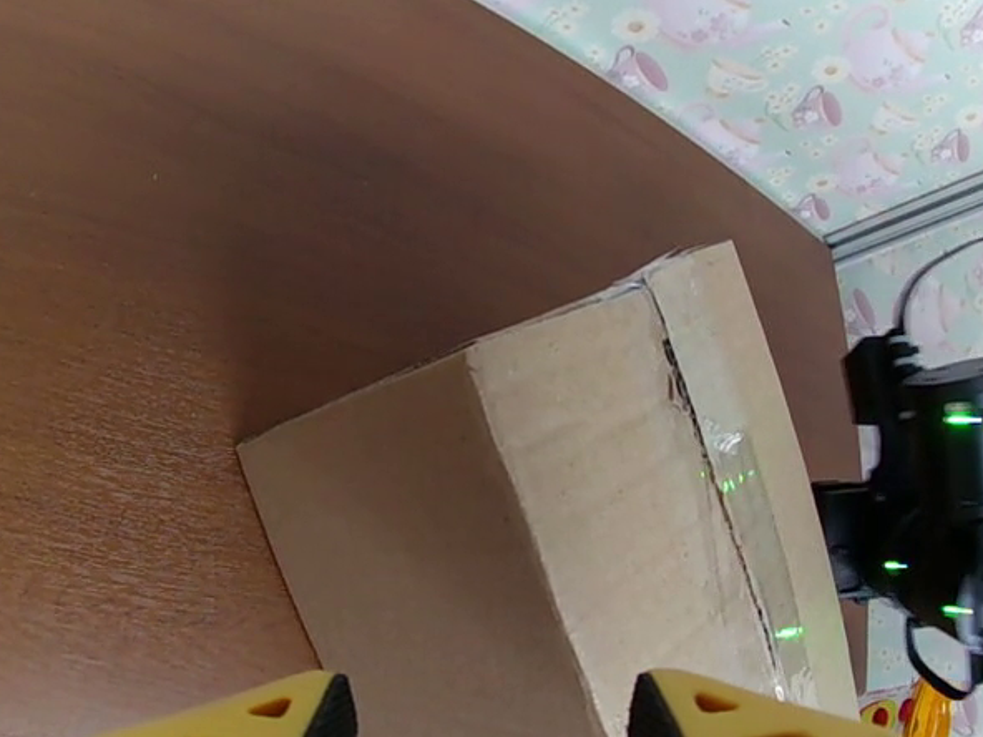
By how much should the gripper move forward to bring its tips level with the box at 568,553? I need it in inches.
2.2 inches

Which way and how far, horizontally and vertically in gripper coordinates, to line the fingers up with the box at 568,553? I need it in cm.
right: 1.4 centimetres; down: 2.8 centimetres

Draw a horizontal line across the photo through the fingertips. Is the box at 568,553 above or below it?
above

